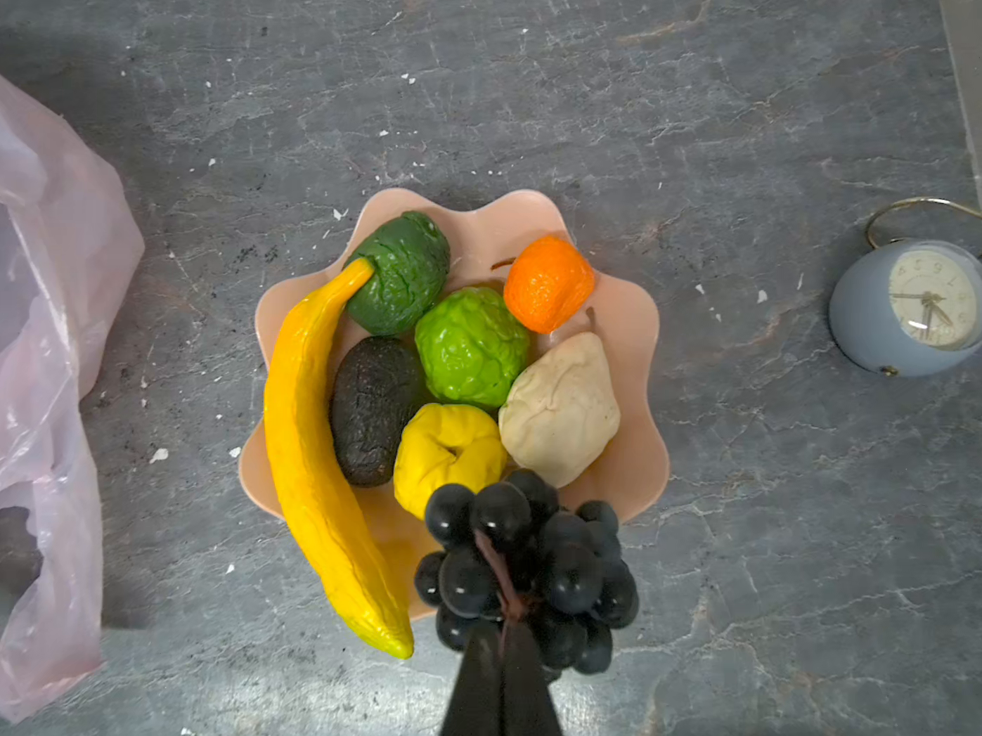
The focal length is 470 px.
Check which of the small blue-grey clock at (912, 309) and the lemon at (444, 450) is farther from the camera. My answer is the small blue-grey clock.
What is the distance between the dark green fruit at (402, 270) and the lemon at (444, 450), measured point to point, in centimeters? Roughly 9.9 cm in a straight line.
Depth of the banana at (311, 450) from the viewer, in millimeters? Estimated at 260 mm.
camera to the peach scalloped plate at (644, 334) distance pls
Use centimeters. 28.9 cm, roughly.
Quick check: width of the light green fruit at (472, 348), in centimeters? Probably around 6.7 cm.
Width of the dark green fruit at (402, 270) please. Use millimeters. roughly 72 mm
